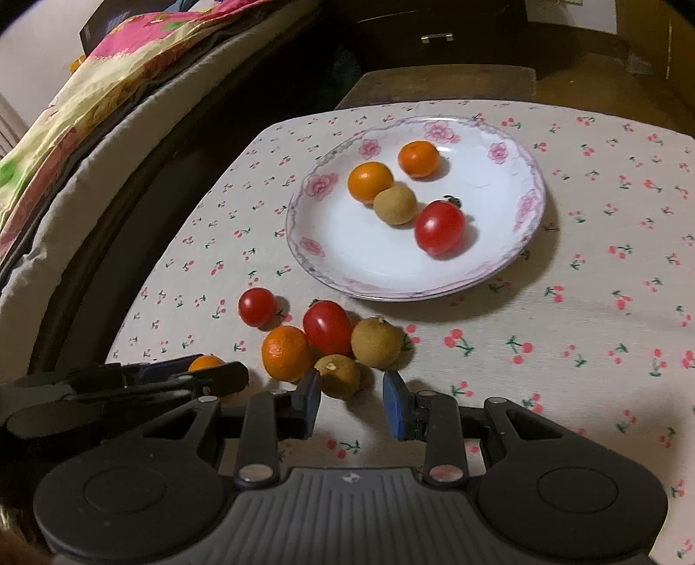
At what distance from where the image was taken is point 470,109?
0.28 metres

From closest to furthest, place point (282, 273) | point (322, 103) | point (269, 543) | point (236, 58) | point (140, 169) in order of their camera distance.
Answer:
1. point (269, 543)
2. point (282, 273)
3. point (140, 169)
4. point (236, 58)
5. point (322, 103)

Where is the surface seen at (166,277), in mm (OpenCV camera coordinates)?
(-203, -27, 315)

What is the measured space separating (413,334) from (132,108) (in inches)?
18.25

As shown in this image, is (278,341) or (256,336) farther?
(256,336)

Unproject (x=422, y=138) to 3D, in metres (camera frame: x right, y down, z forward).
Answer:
(0.065, -0.146, 0.257)

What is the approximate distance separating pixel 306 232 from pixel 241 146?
1.238ft

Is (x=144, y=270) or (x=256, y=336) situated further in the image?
(x=144, y=270)

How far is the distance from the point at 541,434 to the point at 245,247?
0.919 feet

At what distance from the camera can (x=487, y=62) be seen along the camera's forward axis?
2.340 ft

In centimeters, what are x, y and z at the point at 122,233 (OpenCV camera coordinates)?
(-28.3, -8.6, 32.3)

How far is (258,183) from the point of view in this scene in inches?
13.63

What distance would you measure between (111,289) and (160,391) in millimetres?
278

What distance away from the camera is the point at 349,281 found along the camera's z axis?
201mm

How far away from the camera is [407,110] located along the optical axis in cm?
31.3

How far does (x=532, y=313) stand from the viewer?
0.567 ft

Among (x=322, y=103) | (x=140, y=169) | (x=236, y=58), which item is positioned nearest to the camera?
(x=140, y=169)

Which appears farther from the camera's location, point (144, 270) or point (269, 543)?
point (144, 270)

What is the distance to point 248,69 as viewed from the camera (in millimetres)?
480

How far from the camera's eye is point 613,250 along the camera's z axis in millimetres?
167

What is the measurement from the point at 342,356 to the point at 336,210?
0.13 m

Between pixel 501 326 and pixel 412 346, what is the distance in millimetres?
56

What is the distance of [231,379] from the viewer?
18.1cm
